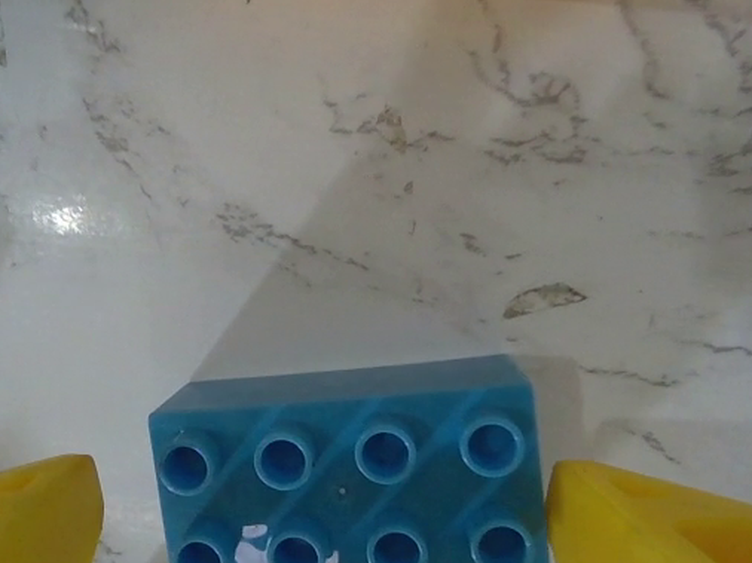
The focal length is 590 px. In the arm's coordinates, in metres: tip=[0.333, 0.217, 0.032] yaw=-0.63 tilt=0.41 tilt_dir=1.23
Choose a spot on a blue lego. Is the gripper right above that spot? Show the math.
Blue lego: pixel (378, 473)
Where the gripper would land: (324, 488)
Error right in the picture: about 0.008 m
Error up in the picture: about 0.004 m
Picture right, in the arm's axes = (cos(yaw), sin(yaw)) = (cos(-0.63), sin(-0.63)) = (0.808, -0.589)
Picture up, in the arm's axes = (-sin(yaw), cos(yaw)) = (0.589, 0.808)
Move = error right * picture right + error up * picture up = 0.008 * (0.808, -0.589) + 0.004 * (0.589, 0.808) = (0.009, -0.001) m
New position = tip + move = (0.333, 0.217) + (0.009, -0.001) = (0.342, 0.216) m
Length of the move = sqrt(0.009^2 + (-0.001)^2) = 0.009 m
Lined up (within 0.02 m)? 0.009 < 0.02, so yes
